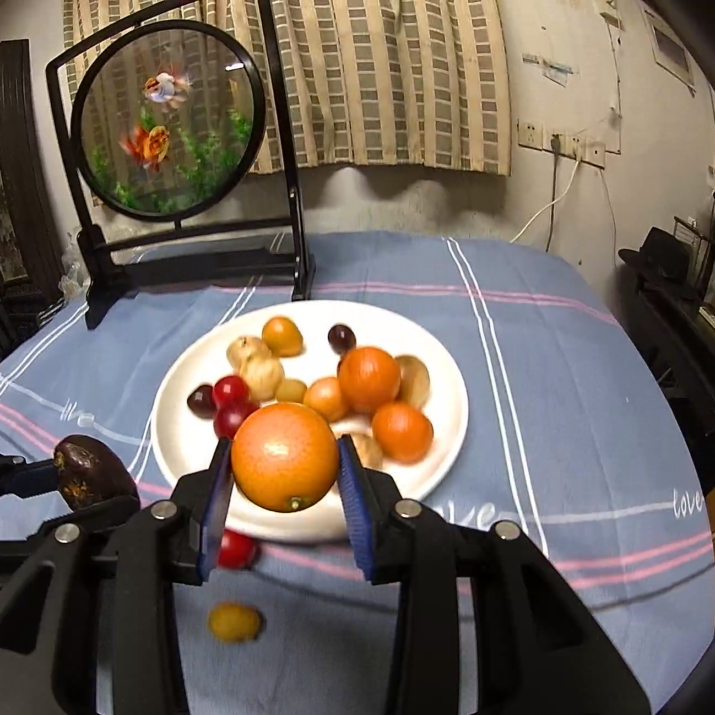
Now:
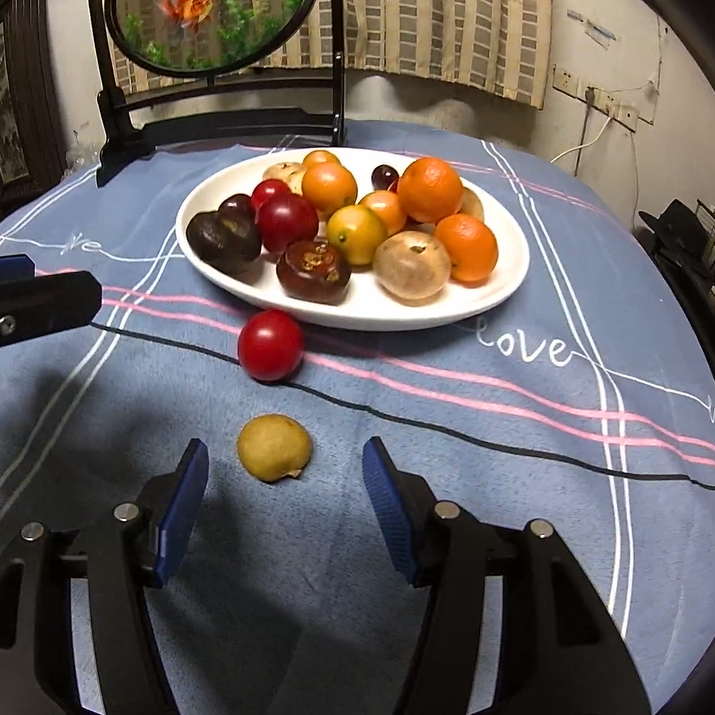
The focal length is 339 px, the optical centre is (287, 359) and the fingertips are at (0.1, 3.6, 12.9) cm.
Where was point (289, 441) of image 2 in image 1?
[244, 621]
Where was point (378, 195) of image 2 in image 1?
[324, 382]
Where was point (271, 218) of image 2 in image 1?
[226, 430]
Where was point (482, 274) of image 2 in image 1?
[418, 452]
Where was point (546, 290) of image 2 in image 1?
[490, 440]
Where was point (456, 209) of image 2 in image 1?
[393, 394]
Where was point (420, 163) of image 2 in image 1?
[356, 358]
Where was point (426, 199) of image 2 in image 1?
[363, 396]
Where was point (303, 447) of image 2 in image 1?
[254, 623]
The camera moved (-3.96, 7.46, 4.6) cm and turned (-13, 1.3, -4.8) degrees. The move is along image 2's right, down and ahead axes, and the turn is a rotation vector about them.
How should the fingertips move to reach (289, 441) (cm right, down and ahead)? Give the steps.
Match in image 1: (244, 621)
Lens distortion: too large to triangulate
Estimated depth ~ 12.6 cm
Right of the camera = (x - centre x) * depth / focal length = (289 - 287) * 12.6 / 339 = 0.1 cm
Down from the camera = (y - centre y) * depth / focal length = (441 - 359) * 12.6 / 339 = 3.0 cm
Offset = (right, down, depth) - fingertips = (0.1, 3.0, 12.6) - (0.1, 3.6, 12.9) = (0.0, -0.6, -0.3) cm
Would the fingertips close on that exact spot? yes
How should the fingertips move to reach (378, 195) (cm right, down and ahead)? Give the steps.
Match in image 1: (324, 382)
Lens distortion: too large to triangulate
Estimated depth ~ 20.8 cm
Right of the camera ~ 6.3 cm
Down from the camera ~ -11.3 cm
Offset = (right, down, depth) - fingertips = (6.3, -11.3, 20.8) - (0.1, 3.6, 12.9) = (6.2, -14.9, 7.9) cm
Would the fingertips close on that exact spot? no
